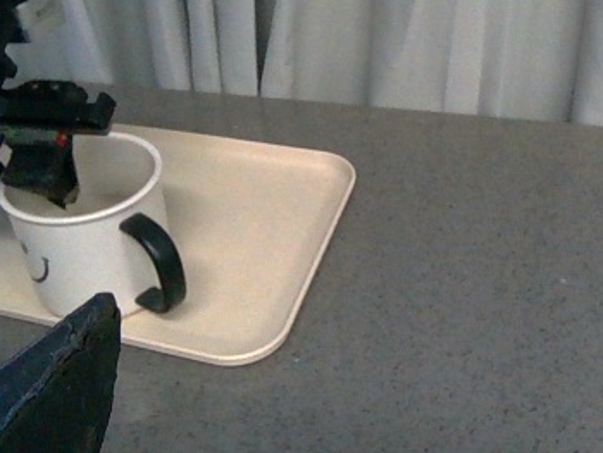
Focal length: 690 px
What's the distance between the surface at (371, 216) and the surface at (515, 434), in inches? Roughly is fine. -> 8 in
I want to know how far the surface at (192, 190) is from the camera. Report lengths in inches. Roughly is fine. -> 22 in
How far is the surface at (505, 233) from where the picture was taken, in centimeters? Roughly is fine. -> 50 cm
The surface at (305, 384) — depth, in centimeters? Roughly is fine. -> 40 cm
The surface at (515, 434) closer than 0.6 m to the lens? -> Yes
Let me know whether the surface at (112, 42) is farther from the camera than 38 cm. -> Yes
